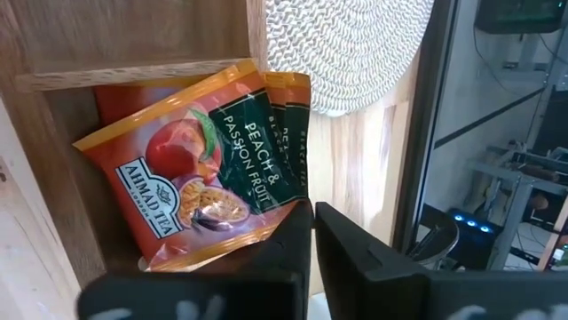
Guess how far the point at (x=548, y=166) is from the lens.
2.87 m.

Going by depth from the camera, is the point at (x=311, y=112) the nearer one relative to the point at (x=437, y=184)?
Yes.

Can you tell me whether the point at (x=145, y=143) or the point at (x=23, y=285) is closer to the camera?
The point at (x=145, y=143).

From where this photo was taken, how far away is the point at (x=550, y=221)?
2.69 m.

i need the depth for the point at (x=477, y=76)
2.43 m.

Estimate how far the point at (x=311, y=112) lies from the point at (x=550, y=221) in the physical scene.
3.56 m.

